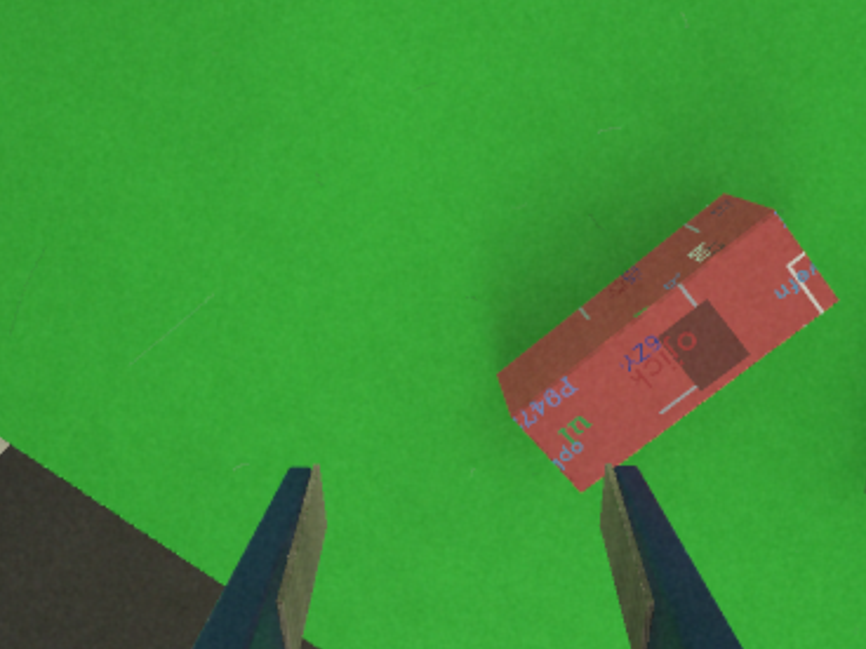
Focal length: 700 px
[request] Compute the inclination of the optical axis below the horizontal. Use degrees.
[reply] 71
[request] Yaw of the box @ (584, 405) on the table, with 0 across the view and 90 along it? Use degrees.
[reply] 41
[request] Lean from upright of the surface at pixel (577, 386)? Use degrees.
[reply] 89
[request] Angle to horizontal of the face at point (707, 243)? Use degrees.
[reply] 90
